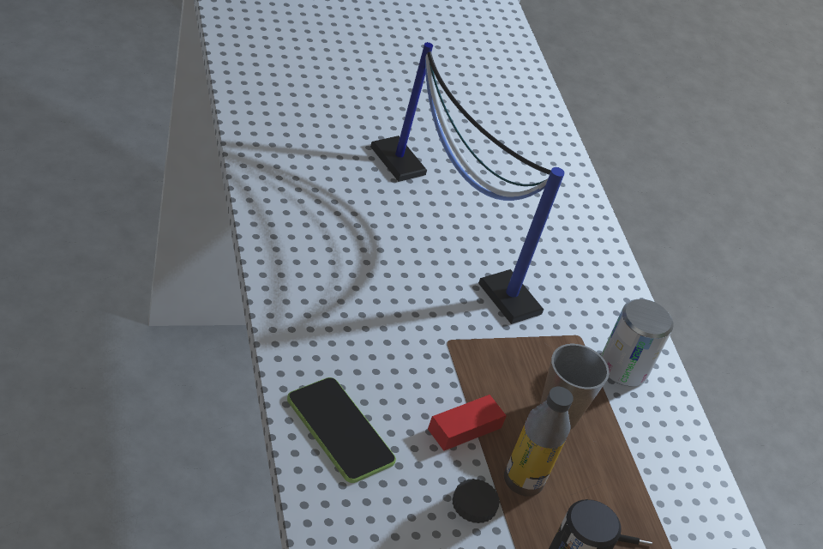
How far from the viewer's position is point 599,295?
198.7 cm

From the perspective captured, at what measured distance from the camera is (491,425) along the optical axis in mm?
1731

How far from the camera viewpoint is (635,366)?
71.98 inches

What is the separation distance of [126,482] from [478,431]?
120.5 cm

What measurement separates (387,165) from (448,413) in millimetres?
523

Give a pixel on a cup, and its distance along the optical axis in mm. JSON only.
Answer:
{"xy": [578, 372], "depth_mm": 1774}

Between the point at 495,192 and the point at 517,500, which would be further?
the point at 495,192

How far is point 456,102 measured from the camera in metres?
1.928

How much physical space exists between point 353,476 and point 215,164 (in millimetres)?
1215

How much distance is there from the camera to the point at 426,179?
2.095m

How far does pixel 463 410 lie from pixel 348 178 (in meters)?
0.495

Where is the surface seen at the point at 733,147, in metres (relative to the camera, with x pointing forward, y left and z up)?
(4.023, -0.987, 0.390)

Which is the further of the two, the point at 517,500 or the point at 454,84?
the point at 454,84

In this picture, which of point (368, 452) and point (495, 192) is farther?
point (495, 192)

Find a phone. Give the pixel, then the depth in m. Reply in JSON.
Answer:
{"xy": [341, 430], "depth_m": 1.686}

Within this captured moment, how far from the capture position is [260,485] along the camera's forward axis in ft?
9.054

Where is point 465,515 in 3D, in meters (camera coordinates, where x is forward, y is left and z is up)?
(1.632, -0.068, -0.300)

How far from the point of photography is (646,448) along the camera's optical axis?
70.33 inches

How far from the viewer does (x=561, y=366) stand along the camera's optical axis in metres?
1.767
